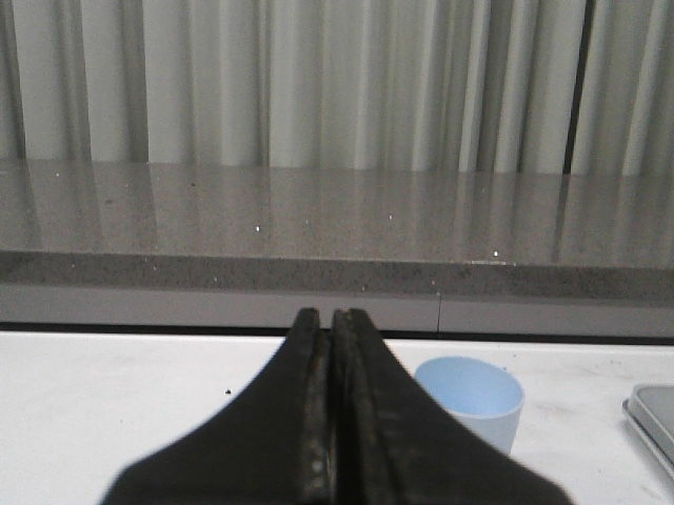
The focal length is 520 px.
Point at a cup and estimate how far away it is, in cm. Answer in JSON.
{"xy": [482, 397], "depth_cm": 39.1}
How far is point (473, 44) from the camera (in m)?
1.10
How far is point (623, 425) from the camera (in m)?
0.45
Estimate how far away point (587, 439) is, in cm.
43.6
